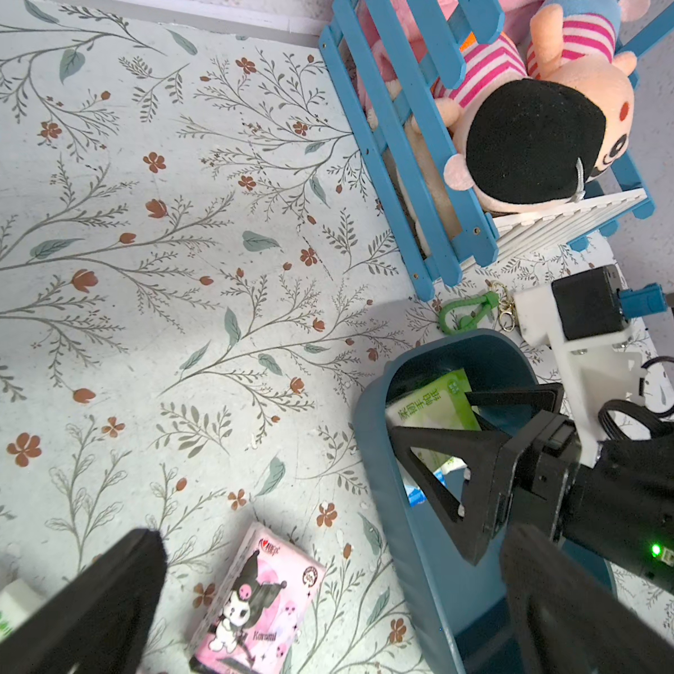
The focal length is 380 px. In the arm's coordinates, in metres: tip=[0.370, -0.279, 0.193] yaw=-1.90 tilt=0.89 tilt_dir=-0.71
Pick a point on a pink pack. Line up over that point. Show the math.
Pink pack: at (243, 637)
Where the gripper would land: (226, 502)
Error right in the picture ≈ 0.012 m
Error up in the picture ≈ -0.068 m
Picture right, in the arm's axes = (cos(yaw), sin(yaw)) = (cos(-1.90), sin(-1.90)) = (-0.323, -0.946)
Picture up, in the arm's axes = (-sin(yaw), cos(yaw)) = (0.946, -0.323)
Move = error right × picture right + error up × picture up = 0.012 × (-0.323, -0.946) + (-0.068) × (0.946, -0.323) = (-0.068, 0.011) m
Target = tip + move = (0.370, -0.279) + (-0.068, 0.011) = (0.302, -0.268) m
Length of the move = √((-0.068)² + 0.011²) = 0.069 m
Lined up to begin with (within 0.02 m)? 0.069 ≥ 0.02, so no
